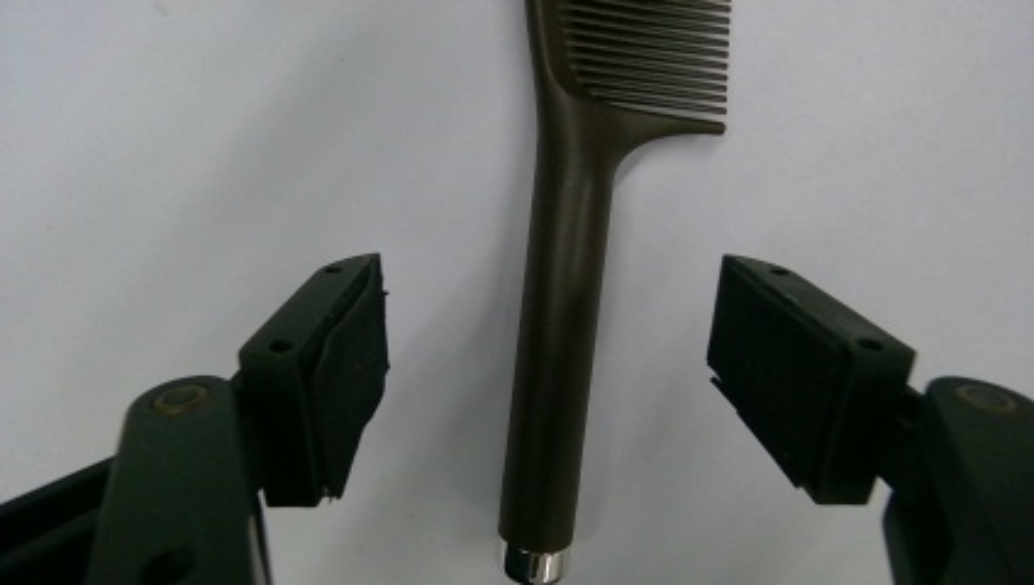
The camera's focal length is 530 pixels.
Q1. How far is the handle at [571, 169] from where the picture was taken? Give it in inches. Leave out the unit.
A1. 4.7

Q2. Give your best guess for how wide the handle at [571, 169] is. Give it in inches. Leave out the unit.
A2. 0.7

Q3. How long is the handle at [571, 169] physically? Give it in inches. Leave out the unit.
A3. 3.9

